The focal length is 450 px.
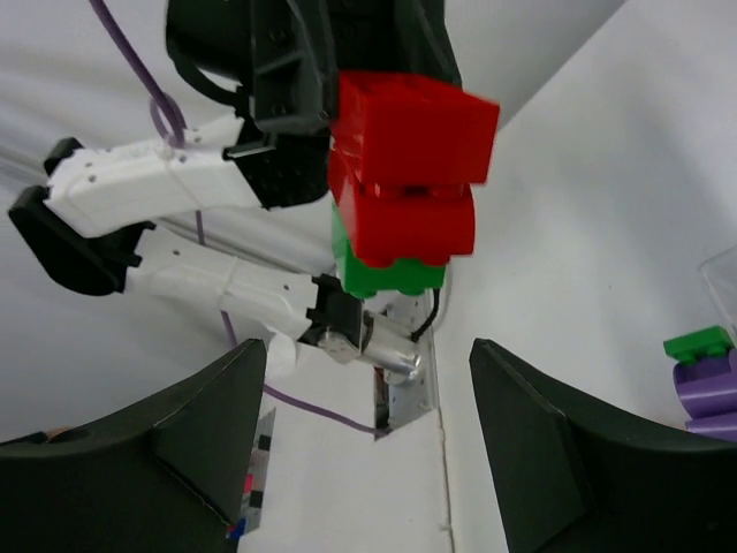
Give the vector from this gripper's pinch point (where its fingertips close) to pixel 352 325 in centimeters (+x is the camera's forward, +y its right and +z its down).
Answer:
(37.8, -2.5, 2.9)

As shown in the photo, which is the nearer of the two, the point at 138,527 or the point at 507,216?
the point at 138,527

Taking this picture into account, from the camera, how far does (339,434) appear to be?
2.296 ft

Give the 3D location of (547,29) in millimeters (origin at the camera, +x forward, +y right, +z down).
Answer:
(623, 237, -351)

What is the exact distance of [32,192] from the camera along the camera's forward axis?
0.367 meters

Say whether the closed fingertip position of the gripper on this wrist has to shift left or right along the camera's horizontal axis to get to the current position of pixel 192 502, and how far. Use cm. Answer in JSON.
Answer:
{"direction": "left", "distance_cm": 3.3}

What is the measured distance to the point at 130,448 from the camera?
6.6 centimetres

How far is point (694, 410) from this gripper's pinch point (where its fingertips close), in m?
0.214

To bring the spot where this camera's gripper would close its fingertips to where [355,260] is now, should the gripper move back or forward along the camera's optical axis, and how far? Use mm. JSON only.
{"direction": "back", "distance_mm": 21}

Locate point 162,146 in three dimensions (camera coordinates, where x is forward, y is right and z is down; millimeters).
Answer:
(354, -168, -106)

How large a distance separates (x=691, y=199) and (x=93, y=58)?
79.2cm

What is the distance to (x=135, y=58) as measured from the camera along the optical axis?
269 millimetres

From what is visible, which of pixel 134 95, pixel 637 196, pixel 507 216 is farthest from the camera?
pixel 134 95

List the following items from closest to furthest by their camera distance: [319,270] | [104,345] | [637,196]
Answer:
[637,196]
[319,270]
[104,345]

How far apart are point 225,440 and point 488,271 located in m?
0.469

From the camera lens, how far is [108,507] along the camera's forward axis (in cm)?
6.0

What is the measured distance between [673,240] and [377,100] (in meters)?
0.355

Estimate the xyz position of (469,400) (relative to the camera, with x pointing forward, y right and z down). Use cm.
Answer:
(49.2, 10.0, 12.8)

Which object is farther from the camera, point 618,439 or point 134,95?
point 134,95

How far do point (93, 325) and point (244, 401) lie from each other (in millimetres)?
1297

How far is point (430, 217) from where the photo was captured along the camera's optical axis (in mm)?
112

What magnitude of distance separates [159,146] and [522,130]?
17.21 inches

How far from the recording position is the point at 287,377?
992mm

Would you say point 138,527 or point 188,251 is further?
point 188,251

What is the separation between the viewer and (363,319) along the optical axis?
0.568 metres

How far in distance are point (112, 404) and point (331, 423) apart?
1.107 metres

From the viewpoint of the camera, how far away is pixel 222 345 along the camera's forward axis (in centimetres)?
132.1
